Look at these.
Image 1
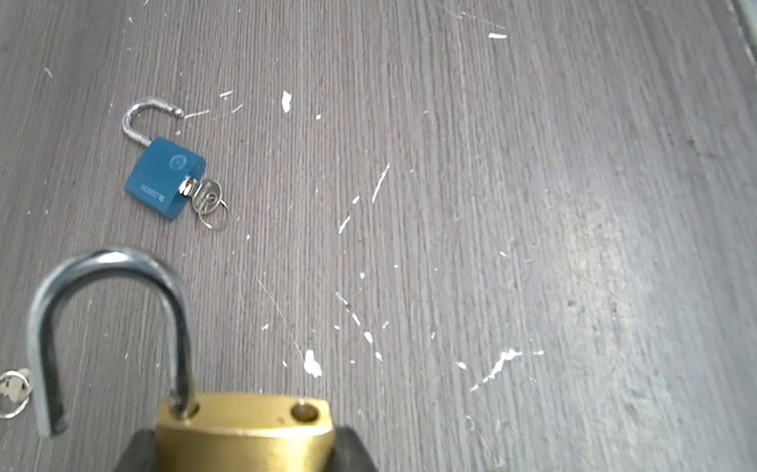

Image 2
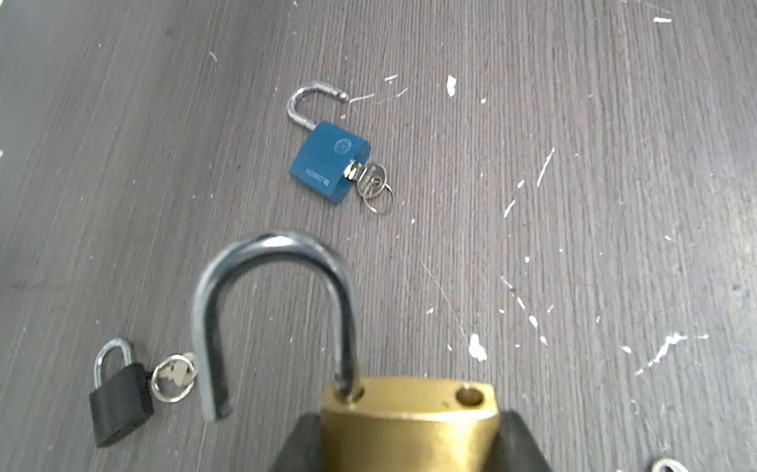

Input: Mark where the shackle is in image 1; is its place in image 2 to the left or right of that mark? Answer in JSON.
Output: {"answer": "right"}
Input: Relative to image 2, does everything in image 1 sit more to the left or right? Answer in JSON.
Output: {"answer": "left"}
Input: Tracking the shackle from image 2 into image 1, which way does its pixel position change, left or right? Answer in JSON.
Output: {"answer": "left"}
